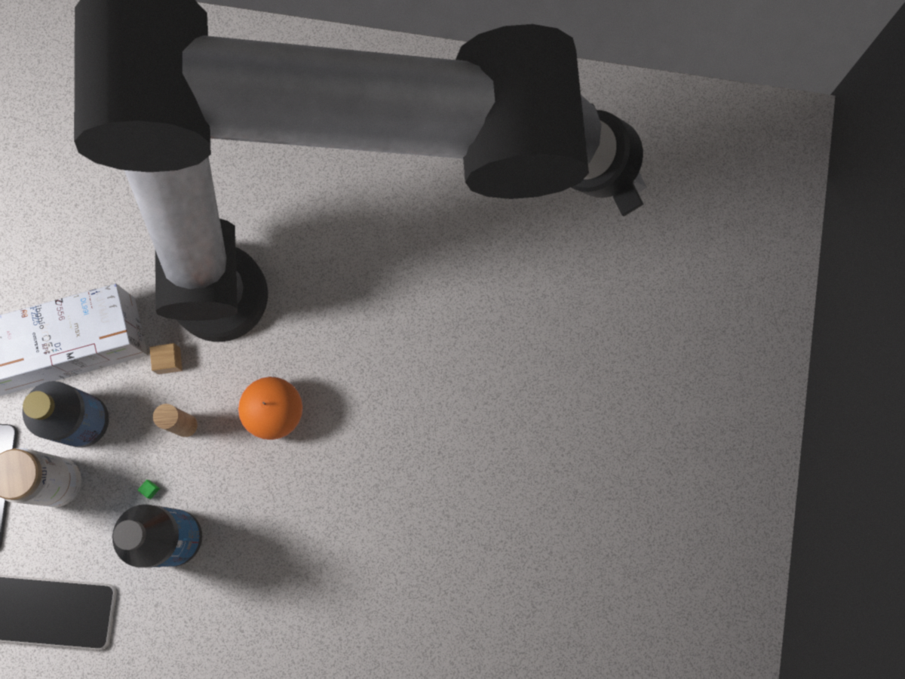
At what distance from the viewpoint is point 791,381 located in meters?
1.268

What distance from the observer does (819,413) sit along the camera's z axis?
3.950ft

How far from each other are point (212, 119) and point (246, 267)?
1.873ft

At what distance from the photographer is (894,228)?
1059 mm

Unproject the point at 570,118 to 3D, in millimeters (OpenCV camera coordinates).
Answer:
(84, -157, 734)

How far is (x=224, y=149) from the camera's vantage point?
133.6 cm

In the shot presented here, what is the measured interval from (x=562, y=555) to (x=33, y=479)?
1.982 ft

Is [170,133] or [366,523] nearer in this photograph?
[170,133]

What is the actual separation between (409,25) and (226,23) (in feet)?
3.103

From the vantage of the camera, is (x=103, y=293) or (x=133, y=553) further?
(x=103, y=293)

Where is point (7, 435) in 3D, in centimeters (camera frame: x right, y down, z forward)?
(-54.0, 11.7, 125.5)

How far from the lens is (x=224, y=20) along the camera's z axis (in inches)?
54.06

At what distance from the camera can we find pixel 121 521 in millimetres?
1106

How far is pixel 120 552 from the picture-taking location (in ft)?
3.616

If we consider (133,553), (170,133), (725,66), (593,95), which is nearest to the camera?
(170,133)

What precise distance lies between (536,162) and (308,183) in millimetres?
648

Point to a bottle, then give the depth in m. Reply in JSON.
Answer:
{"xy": [156, 536], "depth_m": 1.095}

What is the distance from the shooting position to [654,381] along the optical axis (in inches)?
49.98
